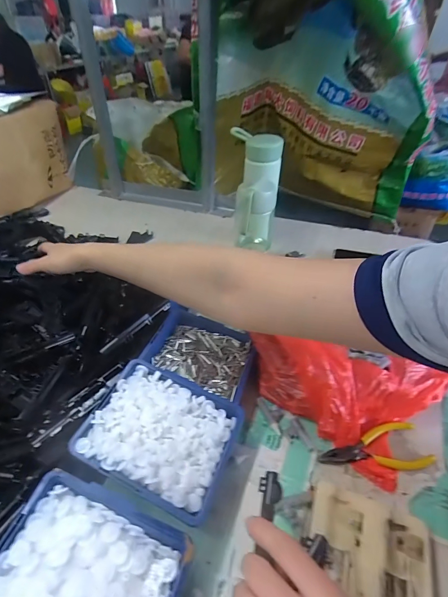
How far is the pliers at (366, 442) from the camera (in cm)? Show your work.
Opposite edges: (319, 457), (435, 457)
Real span across the line of sight: about 12.2 cm
Span in the image = 435 - 319 = 116 px
Focal length: about 330 px
Depth = focal length * real span / span in the image = 330 * 12.2 / 116 = 34.7 cm
